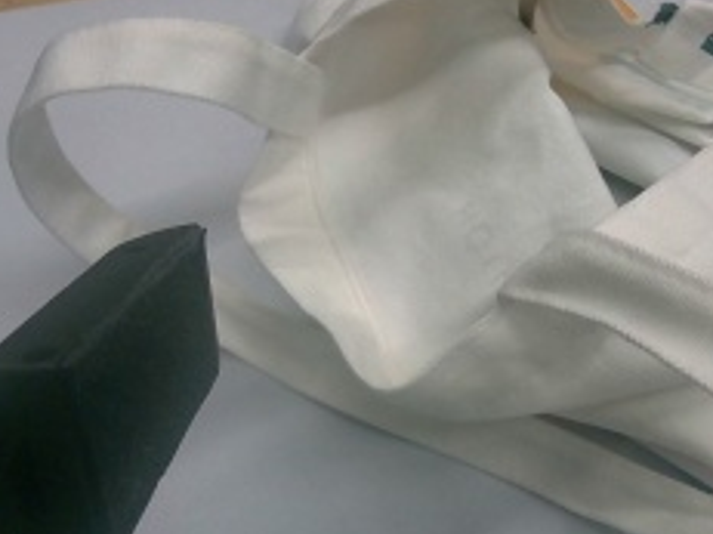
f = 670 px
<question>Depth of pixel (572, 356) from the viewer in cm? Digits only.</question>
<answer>18.1</answer>
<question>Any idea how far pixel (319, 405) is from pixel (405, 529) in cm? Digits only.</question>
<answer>5.3</answer>
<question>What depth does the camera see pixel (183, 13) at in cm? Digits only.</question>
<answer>40.8</answer>
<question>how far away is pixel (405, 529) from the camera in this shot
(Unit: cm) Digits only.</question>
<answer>21.0</answer>
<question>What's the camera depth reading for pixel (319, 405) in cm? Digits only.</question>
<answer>23.8</answer>
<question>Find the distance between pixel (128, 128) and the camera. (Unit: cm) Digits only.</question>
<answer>33.5</answer>
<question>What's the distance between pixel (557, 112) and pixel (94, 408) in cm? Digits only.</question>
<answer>18.3</answer>
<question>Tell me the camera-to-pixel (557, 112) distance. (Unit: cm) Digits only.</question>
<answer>21.6</answer>
